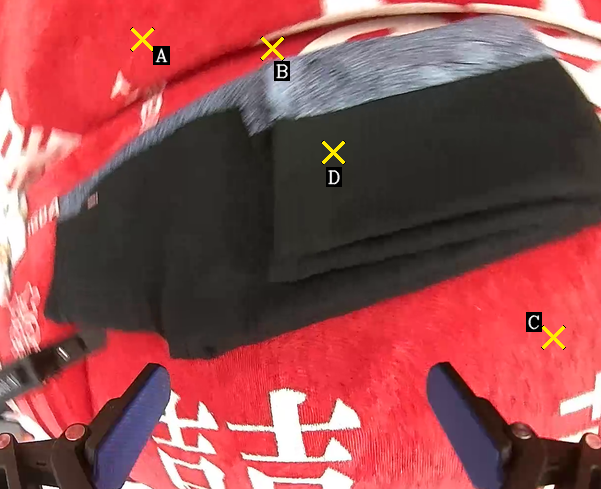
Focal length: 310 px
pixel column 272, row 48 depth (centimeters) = 24.5
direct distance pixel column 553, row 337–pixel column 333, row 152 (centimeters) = 16.8
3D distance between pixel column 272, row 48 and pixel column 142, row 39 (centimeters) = 12.4
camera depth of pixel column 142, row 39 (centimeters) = 20.5
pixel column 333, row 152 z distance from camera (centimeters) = 15.7
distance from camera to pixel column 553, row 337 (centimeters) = 12.7
